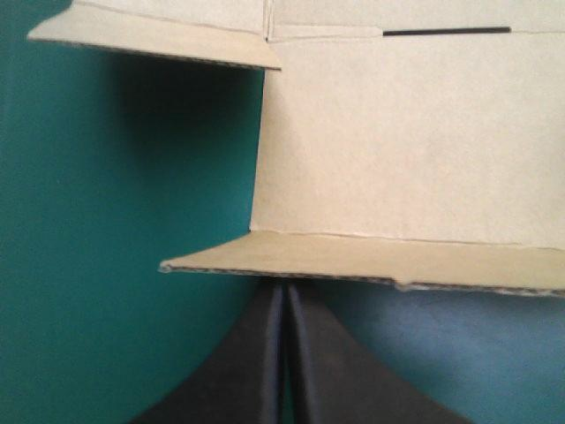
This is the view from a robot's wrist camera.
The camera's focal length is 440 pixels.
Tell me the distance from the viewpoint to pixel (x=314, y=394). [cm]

6.5 centimeters

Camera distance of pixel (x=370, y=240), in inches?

7.3 inches

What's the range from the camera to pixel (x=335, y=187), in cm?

20.0 centimeters

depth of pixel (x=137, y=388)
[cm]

19.3 centimeters

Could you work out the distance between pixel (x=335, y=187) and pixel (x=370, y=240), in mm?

30 millimeters

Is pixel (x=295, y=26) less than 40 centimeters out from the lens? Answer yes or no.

yes

